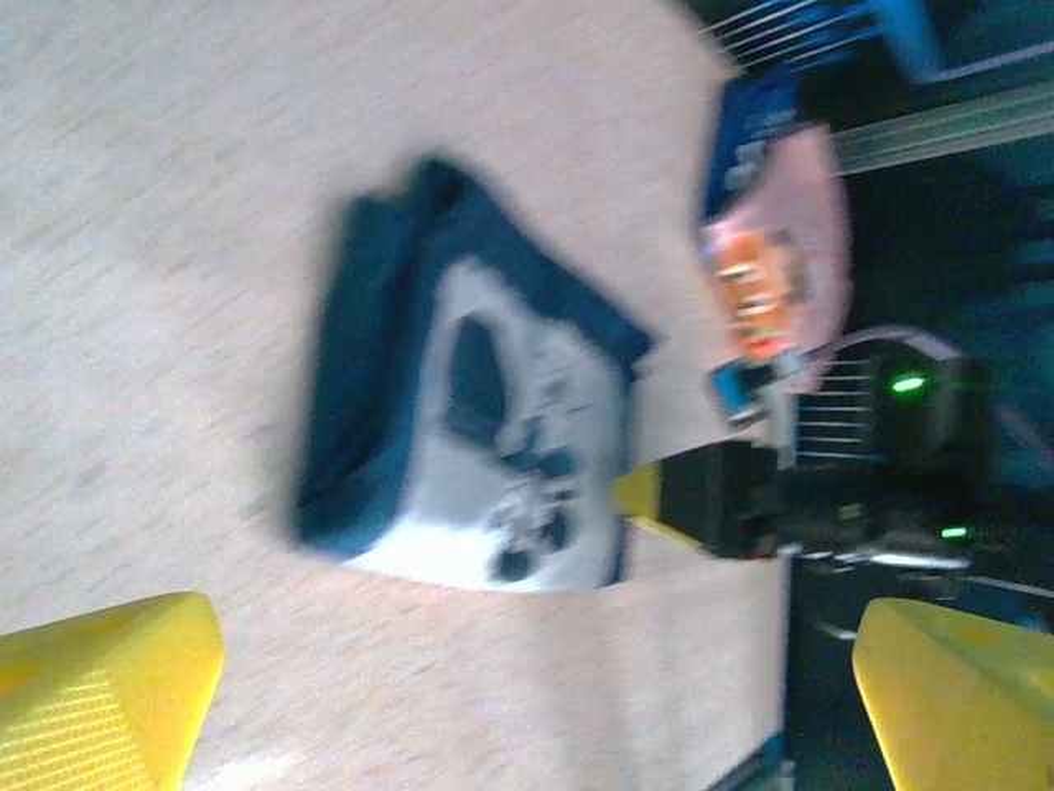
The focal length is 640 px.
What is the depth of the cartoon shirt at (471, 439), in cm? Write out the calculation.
Real size ≈ 20.2 cm
Opposite edges: (453, 585), (500, 206)
Apparent size = sqrt((500 - 453)^2 + (585 - 206)^2) = 382 px
Distance = focal length * real size / apparent size = 640 * 20.2 / 382 = 33.8 cm
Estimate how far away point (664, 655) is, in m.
0.54
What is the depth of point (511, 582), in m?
0.35
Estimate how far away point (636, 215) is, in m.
0.51
